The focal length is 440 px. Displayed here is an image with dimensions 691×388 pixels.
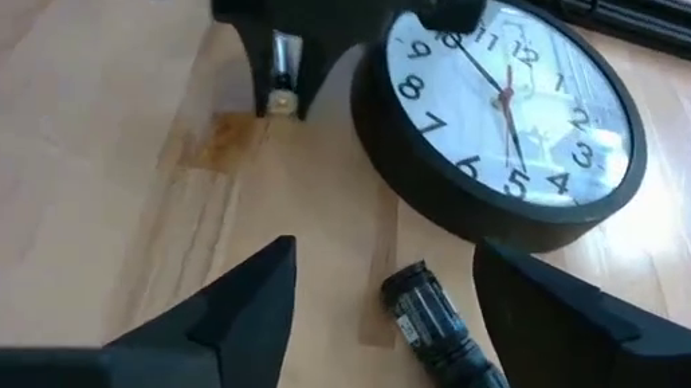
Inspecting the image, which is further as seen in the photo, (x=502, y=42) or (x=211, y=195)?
(x=502, y=42)

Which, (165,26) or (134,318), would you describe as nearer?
(134,318)

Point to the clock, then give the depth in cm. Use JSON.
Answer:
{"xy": [506, 110], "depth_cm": 27.9}

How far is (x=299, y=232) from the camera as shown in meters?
0.239

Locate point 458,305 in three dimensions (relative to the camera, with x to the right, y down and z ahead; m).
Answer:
(0.063, 0.062, 0.241)

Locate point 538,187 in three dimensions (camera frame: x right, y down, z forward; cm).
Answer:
(11.4, -0.4, 25.3)

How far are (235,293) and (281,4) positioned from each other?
0.385 feet

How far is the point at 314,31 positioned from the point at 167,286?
0.136 metres

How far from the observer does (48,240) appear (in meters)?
0.206

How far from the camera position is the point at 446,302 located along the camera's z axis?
0.716 feet

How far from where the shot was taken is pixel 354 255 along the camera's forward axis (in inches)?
9.47

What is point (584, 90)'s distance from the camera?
31.0 centimetres

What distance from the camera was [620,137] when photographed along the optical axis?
29.2 centimetres

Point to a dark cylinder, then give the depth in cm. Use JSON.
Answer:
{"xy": [446, 334], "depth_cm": 20.8}

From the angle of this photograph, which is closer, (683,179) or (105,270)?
(105,270)

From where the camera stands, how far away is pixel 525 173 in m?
0.256

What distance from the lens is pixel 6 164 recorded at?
21.8 centimetres

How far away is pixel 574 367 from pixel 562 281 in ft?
0.059

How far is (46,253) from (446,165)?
203 millimetres
